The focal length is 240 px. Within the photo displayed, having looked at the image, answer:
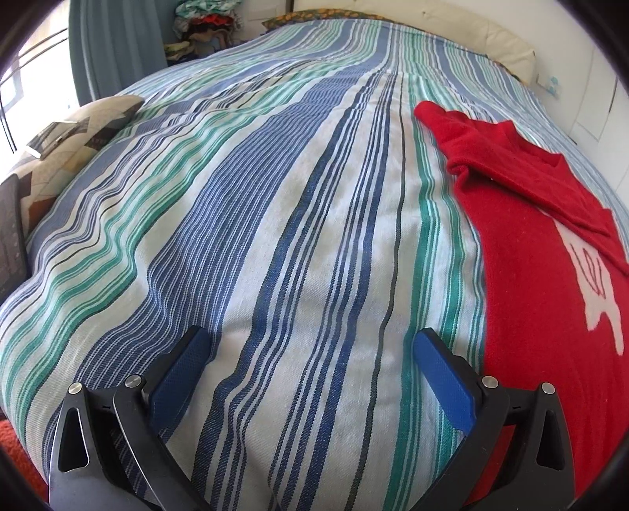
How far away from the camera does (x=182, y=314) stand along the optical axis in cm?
10.1

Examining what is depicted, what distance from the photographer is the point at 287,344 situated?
0.092 metres

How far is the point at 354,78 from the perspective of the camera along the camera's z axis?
11.01 inches

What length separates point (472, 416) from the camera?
0.047 meters

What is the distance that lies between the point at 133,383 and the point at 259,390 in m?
0.047

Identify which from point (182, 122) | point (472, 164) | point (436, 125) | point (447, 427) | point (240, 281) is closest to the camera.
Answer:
point (447, 427)

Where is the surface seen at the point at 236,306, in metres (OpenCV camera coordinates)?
(-0.032, 0.021, 0.101)

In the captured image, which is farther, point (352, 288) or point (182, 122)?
point (182, 122)

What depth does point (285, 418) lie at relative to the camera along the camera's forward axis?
0.075 m

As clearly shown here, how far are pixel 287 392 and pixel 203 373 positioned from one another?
36 mm

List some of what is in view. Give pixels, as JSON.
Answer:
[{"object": "striped bedspread", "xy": [299, 220]}, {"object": "red sweater", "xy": [543, 275]}]

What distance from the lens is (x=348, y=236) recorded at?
4.68 inches

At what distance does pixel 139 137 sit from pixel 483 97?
878mm

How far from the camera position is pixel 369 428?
7.2 centimetres

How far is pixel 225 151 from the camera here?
16.3cm

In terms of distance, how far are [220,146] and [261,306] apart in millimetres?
139

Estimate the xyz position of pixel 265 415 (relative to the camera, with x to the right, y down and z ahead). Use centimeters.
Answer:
(-1.7, 5.9, 7.6)

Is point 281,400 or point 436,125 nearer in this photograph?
point 281,400
